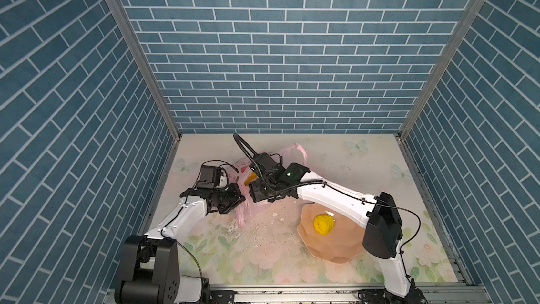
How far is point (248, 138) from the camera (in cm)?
123.1
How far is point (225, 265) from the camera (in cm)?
83.0
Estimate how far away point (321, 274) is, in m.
0.814
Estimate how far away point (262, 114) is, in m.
1.175
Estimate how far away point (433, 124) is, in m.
1.047
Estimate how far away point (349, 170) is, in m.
1.102
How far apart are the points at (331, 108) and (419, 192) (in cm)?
54.5
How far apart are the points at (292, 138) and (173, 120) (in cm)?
61.2
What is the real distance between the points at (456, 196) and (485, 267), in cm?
24.7
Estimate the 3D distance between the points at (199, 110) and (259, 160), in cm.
67.2
